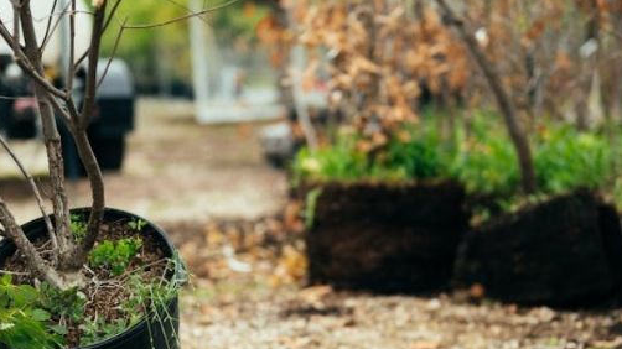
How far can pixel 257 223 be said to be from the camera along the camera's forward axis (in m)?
6.94

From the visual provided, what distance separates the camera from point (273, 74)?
18.5m

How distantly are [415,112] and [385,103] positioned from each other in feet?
1.73

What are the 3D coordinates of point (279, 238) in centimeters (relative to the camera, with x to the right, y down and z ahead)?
(-18, 36, 644)

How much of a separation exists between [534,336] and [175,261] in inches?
71.7

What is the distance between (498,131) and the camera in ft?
19.9

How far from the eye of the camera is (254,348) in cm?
420

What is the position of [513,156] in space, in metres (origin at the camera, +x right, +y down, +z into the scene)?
(0.91, -0.08, 5.10)

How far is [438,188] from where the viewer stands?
16.1 ft

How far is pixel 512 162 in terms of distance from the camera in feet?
16.4

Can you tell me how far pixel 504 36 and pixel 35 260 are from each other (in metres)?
3.64

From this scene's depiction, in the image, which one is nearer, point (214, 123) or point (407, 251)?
point (407, 251)

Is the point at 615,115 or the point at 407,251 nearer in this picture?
the point at 407,251

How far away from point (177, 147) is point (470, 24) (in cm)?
845

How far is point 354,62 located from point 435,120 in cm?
148

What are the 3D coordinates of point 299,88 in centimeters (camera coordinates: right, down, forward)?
(-7, -51, 673)

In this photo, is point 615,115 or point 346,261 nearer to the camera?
point 346,261

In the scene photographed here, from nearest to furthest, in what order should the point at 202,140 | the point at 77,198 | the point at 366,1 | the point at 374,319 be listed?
1. the point at 374,319
2. the point at 366,1
3. the point at 77,198
4. the point at 202,140

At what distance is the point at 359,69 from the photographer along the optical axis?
5352 mm

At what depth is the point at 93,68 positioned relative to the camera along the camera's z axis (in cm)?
258

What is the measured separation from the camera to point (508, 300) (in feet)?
15.1

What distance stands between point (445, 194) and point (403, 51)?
1.02m

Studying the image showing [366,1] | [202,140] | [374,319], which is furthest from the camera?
[202,140]
